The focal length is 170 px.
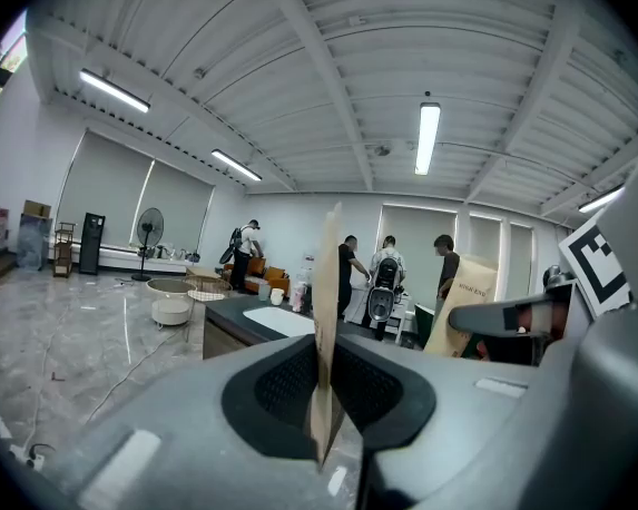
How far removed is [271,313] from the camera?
35.31 inches

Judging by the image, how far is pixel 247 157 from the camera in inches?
109.77

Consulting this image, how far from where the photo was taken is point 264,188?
4.72 m

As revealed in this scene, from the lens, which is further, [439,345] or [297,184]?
[297,184]

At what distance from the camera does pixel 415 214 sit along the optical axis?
10.511 ft

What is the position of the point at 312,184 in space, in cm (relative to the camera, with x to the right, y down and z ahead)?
(-16.9, -175.9, 399.2)

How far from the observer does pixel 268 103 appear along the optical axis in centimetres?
169.8

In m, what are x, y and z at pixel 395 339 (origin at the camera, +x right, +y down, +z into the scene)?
(1.290, 1.424, 2.519)

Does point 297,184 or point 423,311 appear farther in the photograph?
point 297,184

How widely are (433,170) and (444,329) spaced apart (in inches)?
128.39

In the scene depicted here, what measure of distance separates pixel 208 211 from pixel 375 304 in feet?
15.72

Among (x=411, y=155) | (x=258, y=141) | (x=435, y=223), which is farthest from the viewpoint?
(x=435, y=223)

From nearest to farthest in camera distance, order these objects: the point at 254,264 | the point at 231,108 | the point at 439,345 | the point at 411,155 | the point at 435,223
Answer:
the point at 439,345 < the point at 231,108 < the point at 411,155 < the point at 435,223 < the point at 254,264

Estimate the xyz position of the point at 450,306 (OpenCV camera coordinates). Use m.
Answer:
(0.153, 0.061, 0.162)

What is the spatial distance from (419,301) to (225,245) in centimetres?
538.7

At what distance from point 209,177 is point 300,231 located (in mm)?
2987

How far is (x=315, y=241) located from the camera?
12.927ft

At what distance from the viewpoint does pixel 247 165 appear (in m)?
3.54

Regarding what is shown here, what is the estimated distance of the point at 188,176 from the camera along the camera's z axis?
3.52 meters

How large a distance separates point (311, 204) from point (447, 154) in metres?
3.06

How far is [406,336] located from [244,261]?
3.64 m

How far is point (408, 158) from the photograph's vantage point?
7.537ft

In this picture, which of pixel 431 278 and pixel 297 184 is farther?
pixel 297 184
